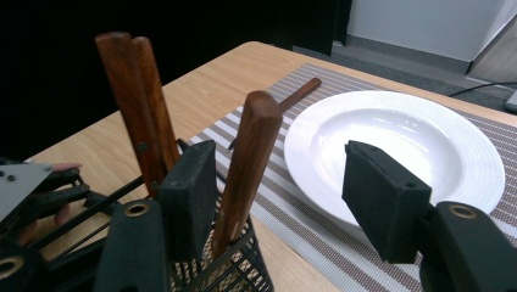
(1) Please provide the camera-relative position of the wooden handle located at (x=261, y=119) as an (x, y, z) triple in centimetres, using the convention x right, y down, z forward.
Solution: (0.1, -0.8, 8.4)
